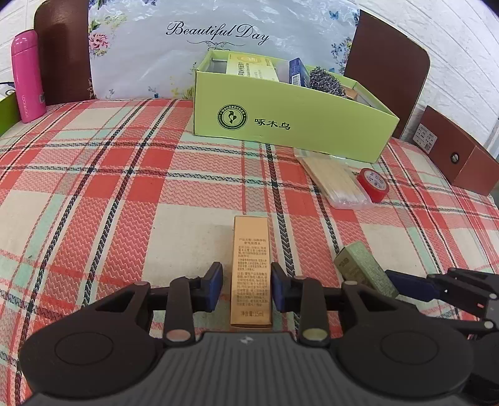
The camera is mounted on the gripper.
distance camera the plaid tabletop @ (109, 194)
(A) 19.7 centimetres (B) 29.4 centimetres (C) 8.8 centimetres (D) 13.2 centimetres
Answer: A
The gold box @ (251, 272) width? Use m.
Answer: 0.023 metres.
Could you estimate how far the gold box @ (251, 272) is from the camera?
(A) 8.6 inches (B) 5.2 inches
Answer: B
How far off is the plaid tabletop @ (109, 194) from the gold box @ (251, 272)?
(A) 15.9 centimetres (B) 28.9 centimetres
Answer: A
